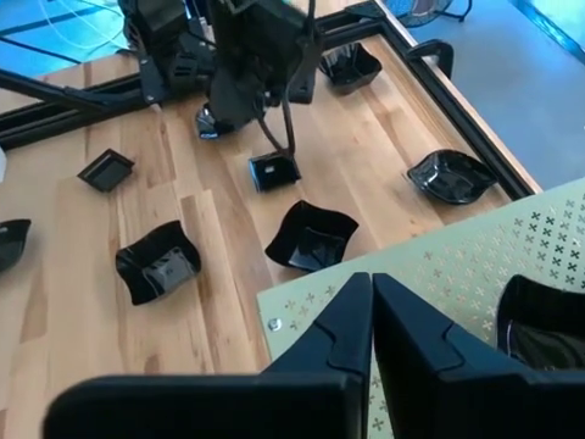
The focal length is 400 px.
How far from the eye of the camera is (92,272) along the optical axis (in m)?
0.53

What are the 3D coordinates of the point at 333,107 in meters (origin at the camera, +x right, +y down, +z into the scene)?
(0.066, -0.176, 0.621)

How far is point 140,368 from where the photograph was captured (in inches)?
17.75

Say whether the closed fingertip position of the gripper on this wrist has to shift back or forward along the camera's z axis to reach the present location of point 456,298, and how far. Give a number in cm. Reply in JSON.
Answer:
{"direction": "forward", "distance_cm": 16.5}

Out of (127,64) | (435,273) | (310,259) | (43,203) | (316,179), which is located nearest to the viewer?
(435,273)

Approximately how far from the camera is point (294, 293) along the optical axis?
30.0cm

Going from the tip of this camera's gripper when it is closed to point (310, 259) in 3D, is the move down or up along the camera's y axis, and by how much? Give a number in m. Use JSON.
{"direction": "down", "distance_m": 0.026}

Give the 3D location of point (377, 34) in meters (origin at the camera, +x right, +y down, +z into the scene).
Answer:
(0.154, -0.335, 0.701)

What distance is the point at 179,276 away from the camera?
49.2 centimetres

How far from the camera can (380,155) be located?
552 millimetres

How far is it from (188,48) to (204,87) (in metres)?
0.07

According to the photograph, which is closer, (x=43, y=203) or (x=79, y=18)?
(x=43, y=203)

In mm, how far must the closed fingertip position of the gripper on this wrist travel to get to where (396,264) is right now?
197

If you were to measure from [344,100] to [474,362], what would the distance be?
0.61 meters

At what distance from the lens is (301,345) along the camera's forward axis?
0.216 ft

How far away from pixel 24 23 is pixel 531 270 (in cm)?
342.5

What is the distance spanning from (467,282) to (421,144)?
31.8 centimetres

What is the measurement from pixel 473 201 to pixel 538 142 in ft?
4.59

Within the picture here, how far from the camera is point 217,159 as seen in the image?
23.81 inches

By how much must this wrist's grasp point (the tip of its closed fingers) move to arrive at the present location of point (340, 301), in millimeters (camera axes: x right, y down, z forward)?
(-13, -1, -23)

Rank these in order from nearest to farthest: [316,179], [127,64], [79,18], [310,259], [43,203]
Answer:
[310,259] < [316,179] < [43,203] < [127,64] < [79,18]

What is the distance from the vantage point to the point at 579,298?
0.23 m

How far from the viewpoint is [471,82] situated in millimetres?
1820

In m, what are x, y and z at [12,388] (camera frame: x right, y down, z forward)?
(-0.304, 0.185, 0.468)

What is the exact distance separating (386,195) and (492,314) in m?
0.27

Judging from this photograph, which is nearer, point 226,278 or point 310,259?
point 310,259

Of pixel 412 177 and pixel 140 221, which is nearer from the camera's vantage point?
pixel 412 177
